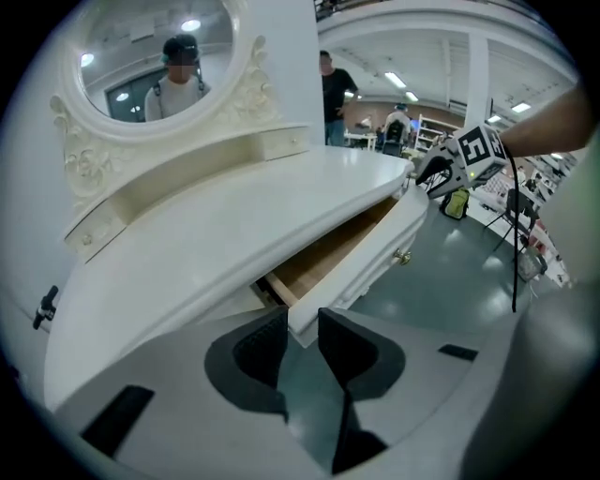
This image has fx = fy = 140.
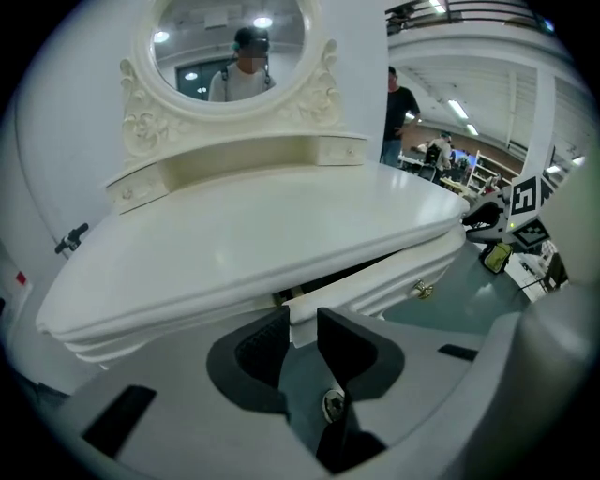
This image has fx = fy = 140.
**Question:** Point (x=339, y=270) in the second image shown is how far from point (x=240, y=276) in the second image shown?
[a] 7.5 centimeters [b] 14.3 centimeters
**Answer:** a

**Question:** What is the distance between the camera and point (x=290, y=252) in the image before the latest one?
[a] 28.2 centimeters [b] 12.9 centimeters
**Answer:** b

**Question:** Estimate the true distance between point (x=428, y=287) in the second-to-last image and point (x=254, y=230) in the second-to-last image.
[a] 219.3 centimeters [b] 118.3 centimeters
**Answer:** b

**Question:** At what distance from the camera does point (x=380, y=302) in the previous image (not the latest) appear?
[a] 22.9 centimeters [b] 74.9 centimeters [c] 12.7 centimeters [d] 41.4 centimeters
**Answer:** b

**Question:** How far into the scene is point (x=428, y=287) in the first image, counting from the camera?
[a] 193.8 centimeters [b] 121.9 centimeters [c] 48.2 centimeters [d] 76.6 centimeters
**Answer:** d

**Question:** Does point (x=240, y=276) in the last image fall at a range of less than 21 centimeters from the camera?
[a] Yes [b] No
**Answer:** a

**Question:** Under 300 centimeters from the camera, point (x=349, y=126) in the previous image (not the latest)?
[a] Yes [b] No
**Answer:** b

